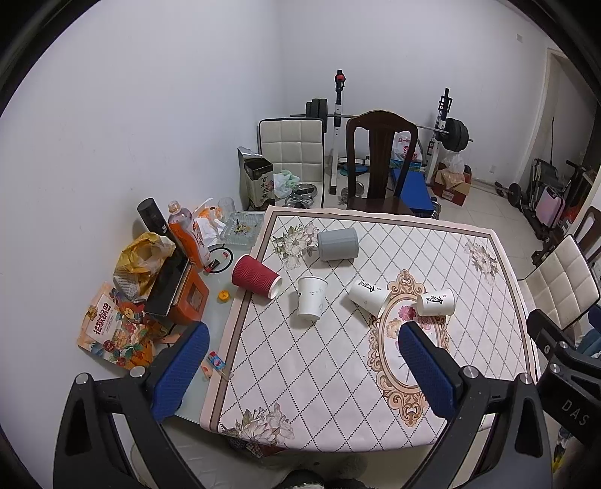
Query: At what distance from the camera does the dark wooden chair near 379,161 appear, in centimeters? A rough figure will do. Answer in JSON.
Result: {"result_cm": 122}
Query: What depth does the camera see the patterned tablecloth near 319,369 at, in centimeters? A rough figure will do. Answer in JSON.
Result: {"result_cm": 47}
Query: Where in the image do you see a red ribbed cup, and how far from the camera (in centimeters)? Answer in JSON.
Result: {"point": [255, 276], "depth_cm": 55}
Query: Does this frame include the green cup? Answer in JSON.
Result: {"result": false}
